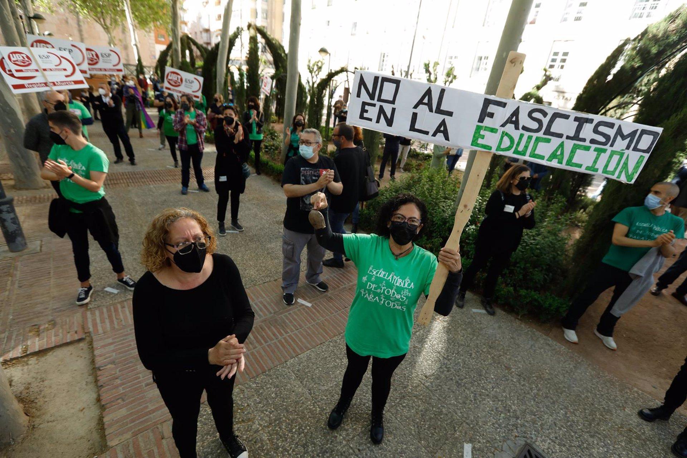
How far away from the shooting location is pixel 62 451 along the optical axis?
2.42 metres

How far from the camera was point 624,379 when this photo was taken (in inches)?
146

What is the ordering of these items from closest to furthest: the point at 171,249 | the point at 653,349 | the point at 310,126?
the point at 171,249 → the point at 653,349 → the point at 310,126

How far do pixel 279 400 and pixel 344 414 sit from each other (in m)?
0.57

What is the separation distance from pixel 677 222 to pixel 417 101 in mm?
3394

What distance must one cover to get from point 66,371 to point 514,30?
625 cm

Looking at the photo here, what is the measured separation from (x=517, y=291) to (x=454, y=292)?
3255mm

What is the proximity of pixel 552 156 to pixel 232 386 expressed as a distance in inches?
99.4

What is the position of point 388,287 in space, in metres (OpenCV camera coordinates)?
(0.29, 0.37, 2.16)

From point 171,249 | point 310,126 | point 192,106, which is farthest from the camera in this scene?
point 310,126

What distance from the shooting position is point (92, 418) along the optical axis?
2.66 m

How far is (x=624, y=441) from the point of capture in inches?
116

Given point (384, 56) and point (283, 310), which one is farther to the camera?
point (384, 56)

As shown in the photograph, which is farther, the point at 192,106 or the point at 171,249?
the point at 192,106

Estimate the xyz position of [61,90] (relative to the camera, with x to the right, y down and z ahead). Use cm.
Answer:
(-695, -341, 838)

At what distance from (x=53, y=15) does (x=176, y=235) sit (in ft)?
159

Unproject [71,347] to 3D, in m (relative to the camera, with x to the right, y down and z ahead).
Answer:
(-2.61, 1.14, 3.27)

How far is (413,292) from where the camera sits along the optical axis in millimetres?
2166

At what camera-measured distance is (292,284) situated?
421 centimetres

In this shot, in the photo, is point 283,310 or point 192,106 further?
point 192,106

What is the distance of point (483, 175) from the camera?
2.15m

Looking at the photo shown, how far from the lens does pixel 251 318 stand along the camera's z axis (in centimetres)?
213

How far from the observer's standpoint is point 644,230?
11.9 ft
